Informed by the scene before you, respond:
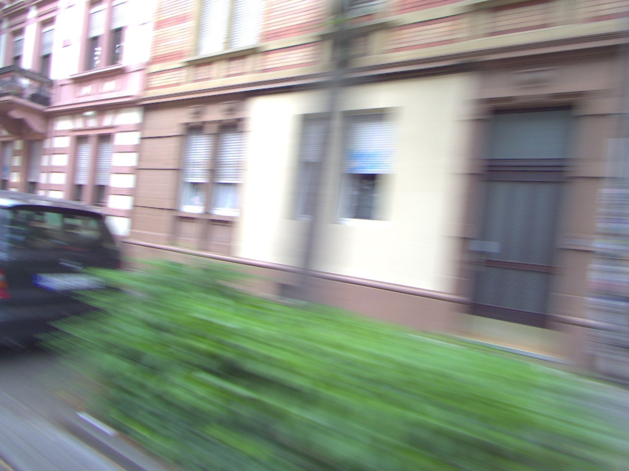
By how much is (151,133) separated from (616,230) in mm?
9302

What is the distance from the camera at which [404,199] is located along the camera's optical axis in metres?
6.20

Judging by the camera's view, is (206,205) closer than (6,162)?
Yes

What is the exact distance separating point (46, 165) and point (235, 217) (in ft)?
25.4

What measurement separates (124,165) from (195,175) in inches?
90.9

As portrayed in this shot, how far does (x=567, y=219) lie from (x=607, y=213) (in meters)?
0.45

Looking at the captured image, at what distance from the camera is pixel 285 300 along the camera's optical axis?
23.8ft

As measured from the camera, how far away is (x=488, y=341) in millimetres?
5578

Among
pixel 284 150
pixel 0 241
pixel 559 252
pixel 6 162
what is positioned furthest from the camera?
pixel 6 162

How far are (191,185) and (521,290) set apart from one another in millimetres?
7174

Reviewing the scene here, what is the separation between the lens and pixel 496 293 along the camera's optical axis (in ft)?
18.4

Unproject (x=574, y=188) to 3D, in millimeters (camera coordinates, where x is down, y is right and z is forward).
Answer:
(-607, 3464, 5240)

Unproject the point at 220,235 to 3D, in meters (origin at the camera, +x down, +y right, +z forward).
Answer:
(0.00, -2.01, 8.28)

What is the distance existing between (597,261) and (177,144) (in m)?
8.20

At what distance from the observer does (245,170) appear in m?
7.89

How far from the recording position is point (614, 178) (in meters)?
4.89

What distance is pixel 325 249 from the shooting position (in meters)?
2.75

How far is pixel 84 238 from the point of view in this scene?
3.91 meters

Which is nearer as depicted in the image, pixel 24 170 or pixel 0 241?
pixel 0 241

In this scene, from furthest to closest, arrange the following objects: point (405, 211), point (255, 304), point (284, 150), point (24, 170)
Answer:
point (24, 170), point (284, 150), point (255, 304), point (405, 211)

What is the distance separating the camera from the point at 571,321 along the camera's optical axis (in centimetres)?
492

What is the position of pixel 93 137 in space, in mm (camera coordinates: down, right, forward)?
(-2598, -6085, 10689)

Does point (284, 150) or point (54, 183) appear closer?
point (284, 150)
